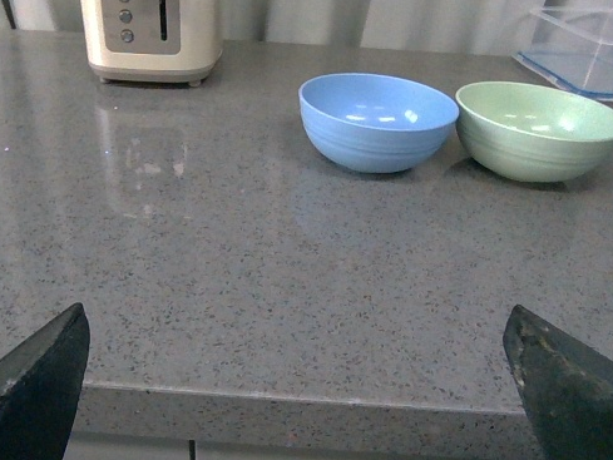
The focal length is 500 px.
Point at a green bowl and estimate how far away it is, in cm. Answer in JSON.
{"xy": [548, 142], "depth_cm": 36.8}
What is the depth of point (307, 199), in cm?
38.6
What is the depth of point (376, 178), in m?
0.419
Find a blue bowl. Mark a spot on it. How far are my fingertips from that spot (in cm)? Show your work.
Where the fingertips would meet: at (289, 323), depth ≈ 10.2 cm
Blue bowl: at (364, 109), depth ≈ 47.7 cm
Ahead = object depth − fingertip depth = 47.7 − 10.2 = 37.5 cm
Right of the fingertips ≈ 10.4 cm
Down from the fingertips ≈ -12.5 cm
Straight-line distance = √(ahead² + right² + down²) = √(37.5² + 10.4² + (-12.5)²) = 40.9 cm
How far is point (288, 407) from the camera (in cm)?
23.7
